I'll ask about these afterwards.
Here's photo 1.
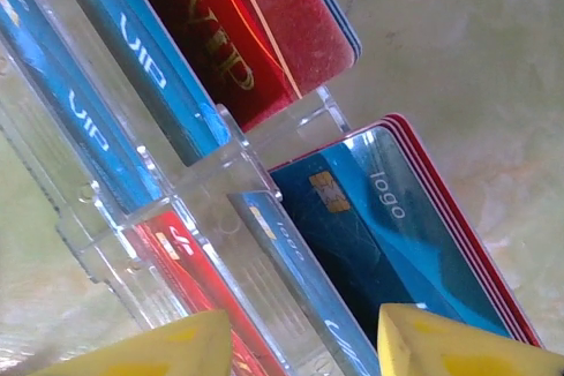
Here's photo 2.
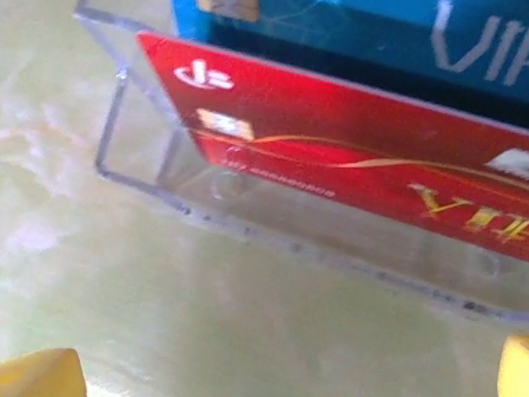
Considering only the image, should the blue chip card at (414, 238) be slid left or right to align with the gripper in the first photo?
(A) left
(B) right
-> A
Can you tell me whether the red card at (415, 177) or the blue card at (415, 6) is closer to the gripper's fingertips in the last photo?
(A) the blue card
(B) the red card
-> B
